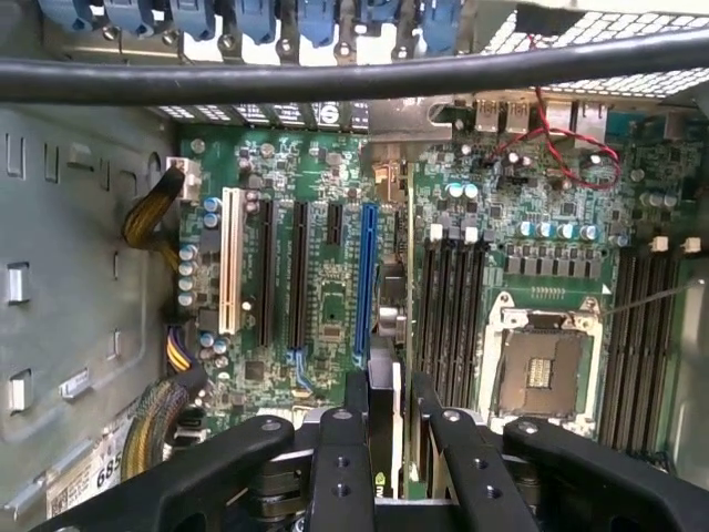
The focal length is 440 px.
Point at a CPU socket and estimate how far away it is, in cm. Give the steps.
Location: (548, 371)
Opposite edges: (482, 360), (599, 367)
Span in pixels = √((599 - 482)² + (367 - 360)²) = 117 px
Real span ≈ 7.7 cm
Distance = focal length × real span / span in pixels = 440 × 7.7 / 117 = 29.0 cm
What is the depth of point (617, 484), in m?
0.083
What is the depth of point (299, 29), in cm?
14.1
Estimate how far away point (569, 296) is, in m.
0.274
